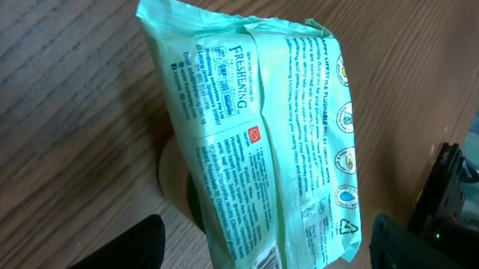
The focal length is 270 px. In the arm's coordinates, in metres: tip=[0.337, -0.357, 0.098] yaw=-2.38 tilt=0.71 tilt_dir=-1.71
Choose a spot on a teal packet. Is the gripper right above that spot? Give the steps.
Teal packet: pixel (250, 69)
Where the gripper would land: (260, 228)
Offset right in the picture ≈ -0.009 m
Offset up in the picture ≈ 0.054 m
Picture right, in the arm's axes = (cos(yaw), sin(yaw)) = (cos(-2.38), sin(-2.38)) = (-0.724, -0.690)
Picture up, in the arm's axes = (-sin(yaw), cos(yaw)) = (0.690, -0.724)
Move = offset right × picture right + offset up × picture up = -0.009 × (-0.724, -0.690) + 0.054 × (0.690, -0.724) = (0.044, -0.033) m
New position = tip + move = (0.337, -0.357) + (0.044, -0.033) = (0.381, -0.390) m
Length of the move = √(0.044² + (-0.033)²) = 0.055 m
Lined up (within 0.02 m)? 0.055 ≥ 0.02, so no
